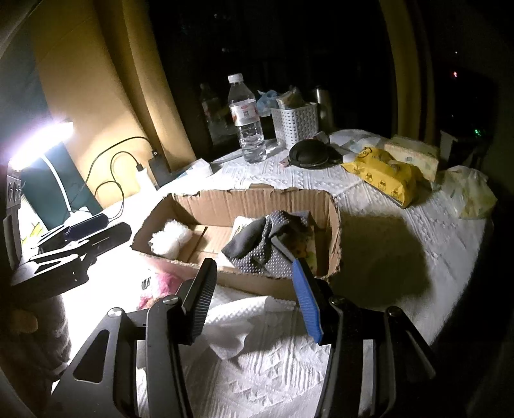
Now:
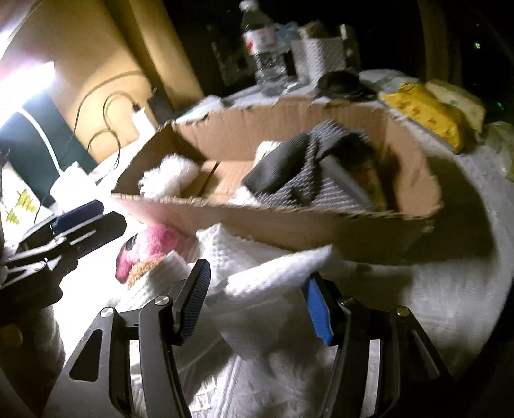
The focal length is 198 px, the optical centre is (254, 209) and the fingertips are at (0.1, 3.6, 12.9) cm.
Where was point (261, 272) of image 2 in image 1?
[234, 305]
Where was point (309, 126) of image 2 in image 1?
[271, 206]
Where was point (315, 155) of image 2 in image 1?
[268, 235]
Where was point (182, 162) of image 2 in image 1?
[181, 228]
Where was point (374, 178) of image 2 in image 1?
[311, 246]
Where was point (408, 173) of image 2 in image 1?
[332, 243]
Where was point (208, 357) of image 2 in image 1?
[199, 360]
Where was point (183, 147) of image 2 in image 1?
[181, 213]
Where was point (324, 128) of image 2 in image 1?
[275, 216]
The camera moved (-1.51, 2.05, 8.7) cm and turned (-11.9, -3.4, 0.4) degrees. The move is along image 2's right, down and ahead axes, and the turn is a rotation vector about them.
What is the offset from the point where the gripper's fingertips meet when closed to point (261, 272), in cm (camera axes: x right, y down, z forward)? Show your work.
Same point in image 1: (234, 305)
Lens distortion: too large to triangulate
Depth ≈ 10.6 cm
Right of the camera = (x − centre x) × depth / focal length = (261 − 254) × 10.6 / 198 = 0.4 cm
Down from the camera = (y − centre y) × depth / focal length = (272 − 209) × 10.6 / 198 = 3.4 cm
Offset = (right, down, depth) − fingertips = (0.4, 3.4, 10.6) − (0.1, 3.6, 12.9) = (0.3, -0.2, -2.3) cm
Between the fingers? yes
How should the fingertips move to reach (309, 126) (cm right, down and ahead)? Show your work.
Same point in image 1: (271, 206)
Lens distortion: too large to triangulate
Depth ≈ 17.9 cm
Right of the camera ≈ 5.5 cm
Down from the camera ≈ -8.3 cm
Offset = (right, down, depth) − fingertips = (5.5, -8.3, 17.9) − (0.1, 3.6, 12.9) = (5.4, -11.9, 5.0) cm
Between the fingers? no
